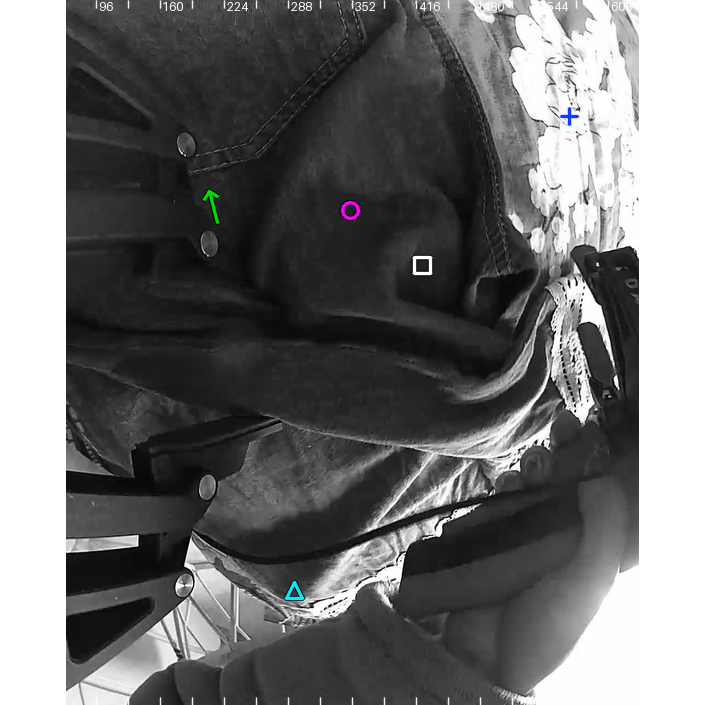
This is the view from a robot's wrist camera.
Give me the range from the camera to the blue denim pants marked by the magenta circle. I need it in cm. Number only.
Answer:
10.5
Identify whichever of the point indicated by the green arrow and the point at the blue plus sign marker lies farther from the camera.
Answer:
point at the blue plus sign marker
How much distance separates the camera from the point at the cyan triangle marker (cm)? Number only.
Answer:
18.7
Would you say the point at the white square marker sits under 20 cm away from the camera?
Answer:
Yes
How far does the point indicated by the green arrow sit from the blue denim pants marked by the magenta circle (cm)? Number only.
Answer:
4.7
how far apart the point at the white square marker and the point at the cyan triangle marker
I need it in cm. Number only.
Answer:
21.7
